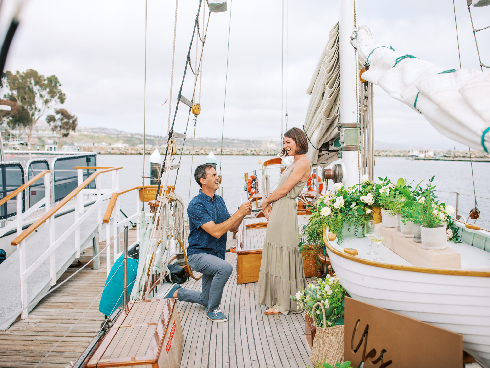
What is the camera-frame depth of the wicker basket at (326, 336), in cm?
187.4
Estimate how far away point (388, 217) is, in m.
2.03
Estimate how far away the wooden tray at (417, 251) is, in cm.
149.4
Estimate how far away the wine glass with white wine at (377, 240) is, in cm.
175.9
